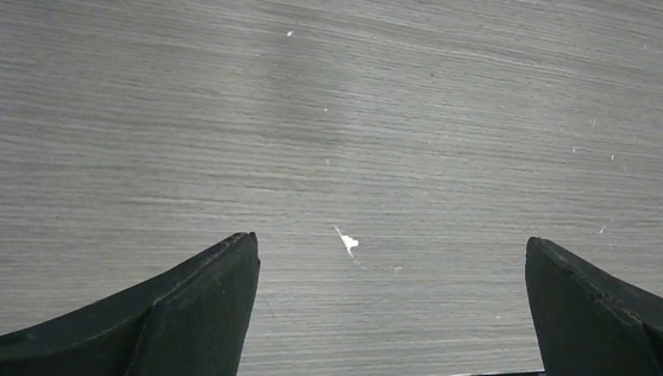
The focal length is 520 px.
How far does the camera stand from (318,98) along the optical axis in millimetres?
293

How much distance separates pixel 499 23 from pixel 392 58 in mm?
72

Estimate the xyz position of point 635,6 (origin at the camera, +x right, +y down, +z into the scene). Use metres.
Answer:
(0.201, -0.121, 0.315)

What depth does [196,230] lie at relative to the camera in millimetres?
300

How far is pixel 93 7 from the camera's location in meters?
0.26

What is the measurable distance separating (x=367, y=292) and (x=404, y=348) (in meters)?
0.05

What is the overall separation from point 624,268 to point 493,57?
203 millimetres

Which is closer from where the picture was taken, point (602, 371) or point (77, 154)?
point (602, 371)

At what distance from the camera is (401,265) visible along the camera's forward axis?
0.33 metres

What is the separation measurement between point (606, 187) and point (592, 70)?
8.7cm

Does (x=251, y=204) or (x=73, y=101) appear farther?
(x=251, y=204)

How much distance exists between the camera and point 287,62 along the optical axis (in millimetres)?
284

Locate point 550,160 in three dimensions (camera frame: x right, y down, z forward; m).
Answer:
(0.149, -0.019, 0.334)

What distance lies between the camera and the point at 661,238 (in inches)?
14.71

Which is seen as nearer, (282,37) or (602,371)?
(602,371)

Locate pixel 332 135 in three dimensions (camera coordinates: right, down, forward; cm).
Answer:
(0.2, -3.1, 30.0)

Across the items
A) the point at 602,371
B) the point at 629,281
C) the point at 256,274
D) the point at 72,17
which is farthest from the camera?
the point at 629,281

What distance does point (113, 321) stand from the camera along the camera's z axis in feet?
0.28

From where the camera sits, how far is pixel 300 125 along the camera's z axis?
0.29 metres

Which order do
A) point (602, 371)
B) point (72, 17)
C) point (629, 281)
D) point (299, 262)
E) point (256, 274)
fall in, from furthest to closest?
point (629, 281) > point (299, 262) > point (72, 17) > point (256, 274) > point (602, 371)

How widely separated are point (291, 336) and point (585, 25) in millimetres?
274

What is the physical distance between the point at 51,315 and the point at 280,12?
0.20 m

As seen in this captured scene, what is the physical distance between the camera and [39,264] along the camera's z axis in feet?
0.95
